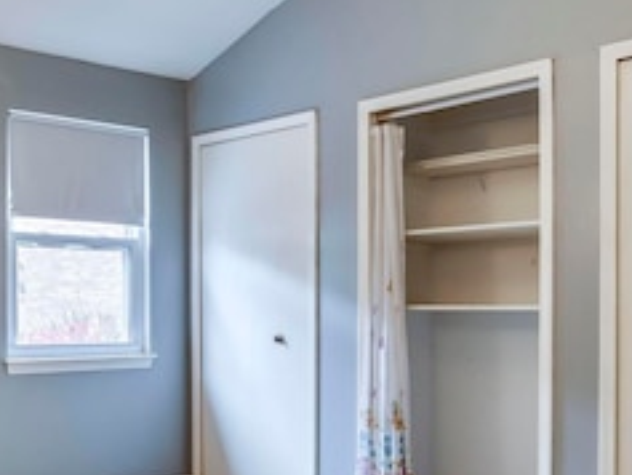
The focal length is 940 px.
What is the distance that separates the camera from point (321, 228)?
472cm

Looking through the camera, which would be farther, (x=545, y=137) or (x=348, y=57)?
(x=348, y=57)

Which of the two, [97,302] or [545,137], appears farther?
[97,302]

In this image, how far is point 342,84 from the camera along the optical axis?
4.66 metres

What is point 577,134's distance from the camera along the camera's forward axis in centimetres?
377

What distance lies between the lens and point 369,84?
4540mm

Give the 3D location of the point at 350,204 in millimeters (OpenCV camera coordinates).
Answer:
(151, -151, 4599)

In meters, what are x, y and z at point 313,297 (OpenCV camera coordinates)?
(-0.02, 0.30, 4.73)

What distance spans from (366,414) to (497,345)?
0.86m

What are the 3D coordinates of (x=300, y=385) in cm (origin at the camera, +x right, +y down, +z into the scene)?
(-9, 75, 475)

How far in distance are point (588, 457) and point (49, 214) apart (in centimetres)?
285

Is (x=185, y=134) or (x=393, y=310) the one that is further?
(x=185, y=134)

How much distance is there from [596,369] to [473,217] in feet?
4.68

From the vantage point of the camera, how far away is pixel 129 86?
524 centimetres

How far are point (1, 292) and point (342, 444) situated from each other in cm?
186

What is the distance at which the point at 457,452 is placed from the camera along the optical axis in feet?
16.4

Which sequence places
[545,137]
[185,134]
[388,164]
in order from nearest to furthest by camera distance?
1. [545,137]
2. [388,164]
3. [185,134]

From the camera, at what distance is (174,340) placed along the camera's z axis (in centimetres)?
534

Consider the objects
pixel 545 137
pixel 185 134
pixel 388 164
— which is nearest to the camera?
pixel 545 137

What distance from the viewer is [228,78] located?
527cm

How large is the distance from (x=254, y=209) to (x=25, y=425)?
5.43 ft

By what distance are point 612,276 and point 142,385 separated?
265 centimetres

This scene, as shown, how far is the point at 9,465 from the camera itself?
456 cm
